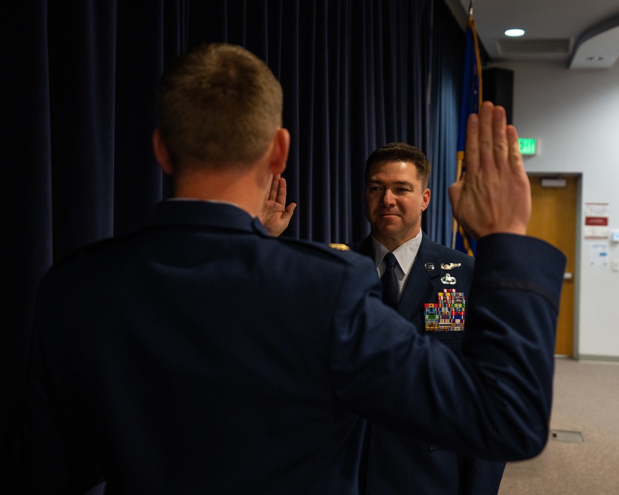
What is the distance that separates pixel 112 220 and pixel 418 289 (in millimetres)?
972

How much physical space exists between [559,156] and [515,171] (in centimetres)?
721

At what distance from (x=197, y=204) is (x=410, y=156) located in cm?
159

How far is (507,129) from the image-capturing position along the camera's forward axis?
0.80 m

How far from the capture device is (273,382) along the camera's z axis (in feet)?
2.32

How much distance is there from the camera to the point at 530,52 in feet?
22.4

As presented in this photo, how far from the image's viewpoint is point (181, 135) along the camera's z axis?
76cm

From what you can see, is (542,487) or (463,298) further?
(542,487)

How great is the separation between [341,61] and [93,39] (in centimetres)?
205

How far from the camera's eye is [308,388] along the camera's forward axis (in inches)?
27.8

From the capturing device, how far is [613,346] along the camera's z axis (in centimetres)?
725

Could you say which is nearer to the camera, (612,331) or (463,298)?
(463,298)

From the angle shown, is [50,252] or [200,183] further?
[50,252]

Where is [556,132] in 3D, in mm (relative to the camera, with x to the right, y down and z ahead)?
(3118, -1448, 7312)

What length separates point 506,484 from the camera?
3.79 m

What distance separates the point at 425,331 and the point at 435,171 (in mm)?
3792

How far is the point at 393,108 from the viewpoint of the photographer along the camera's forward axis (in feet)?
13.1

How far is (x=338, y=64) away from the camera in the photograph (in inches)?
121

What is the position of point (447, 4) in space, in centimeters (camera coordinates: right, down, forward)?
(130, -229, 545)

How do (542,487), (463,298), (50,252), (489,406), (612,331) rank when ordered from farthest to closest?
1. (612,331)
2. (542,487)
3. (463,298)
4. (50,252)
5. (489,406)

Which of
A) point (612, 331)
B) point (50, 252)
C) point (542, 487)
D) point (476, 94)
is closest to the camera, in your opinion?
point (50, 252)

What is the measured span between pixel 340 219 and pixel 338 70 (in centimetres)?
81

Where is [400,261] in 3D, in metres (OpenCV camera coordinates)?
(0.32, 0.05, 2.01)
